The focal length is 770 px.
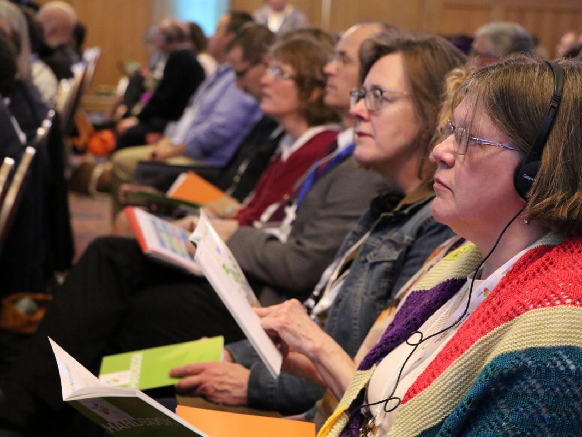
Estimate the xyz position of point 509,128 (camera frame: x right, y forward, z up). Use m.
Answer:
(0.33, 1.17, 0.14)

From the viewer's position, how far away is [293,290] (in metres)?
2.36

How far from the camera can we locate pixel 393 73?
1982 millimetres

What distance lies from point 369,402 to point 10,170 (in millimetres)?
1284

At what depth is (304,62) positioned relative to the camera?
3.05 meters

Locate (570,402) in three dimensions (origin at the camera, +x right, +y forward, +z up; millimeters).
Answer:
(362, 996, -238)

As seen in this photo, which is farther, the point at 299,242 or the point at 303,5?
the point at 303,5

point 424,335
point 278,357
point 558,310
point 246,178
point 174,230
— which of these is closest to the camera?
point 558,310

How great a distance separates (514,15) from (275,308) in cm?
908

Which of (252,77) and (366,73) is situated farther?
(252,77)

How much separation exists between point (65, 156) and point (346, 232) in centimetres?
278

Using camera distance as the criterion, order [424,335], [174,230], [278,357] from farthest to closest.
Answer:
[174,230] → [278,357] → [424,335]

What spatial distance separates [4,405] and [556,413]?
150 cm

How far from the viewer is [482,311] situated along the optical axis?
3.73 feet

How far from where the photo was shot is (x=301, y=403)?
185cm

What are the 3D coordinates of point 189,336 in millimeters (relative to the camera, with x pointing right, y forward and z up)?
(-308, 2309, -356)

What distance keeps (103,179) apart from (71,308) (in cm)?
406

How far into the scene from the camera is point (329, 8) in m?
10.4

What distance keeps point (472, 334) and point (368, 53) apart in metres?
1.17

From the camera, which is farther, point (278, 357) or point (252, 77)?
point (252, 77)

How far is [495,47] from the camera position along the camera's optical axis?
4.29 meters

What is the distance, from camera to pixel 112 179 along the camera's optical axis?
5409 mm

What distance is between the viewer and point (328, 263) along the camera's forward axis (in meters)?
2.26
